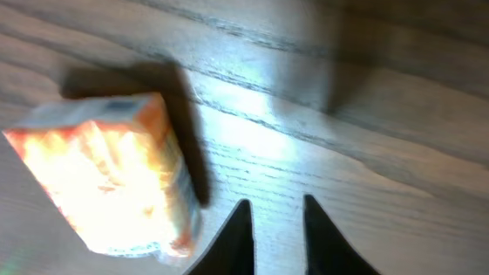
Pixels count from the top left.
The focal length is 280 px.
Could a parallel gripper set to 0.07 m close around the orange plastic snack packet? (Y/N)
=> Y.
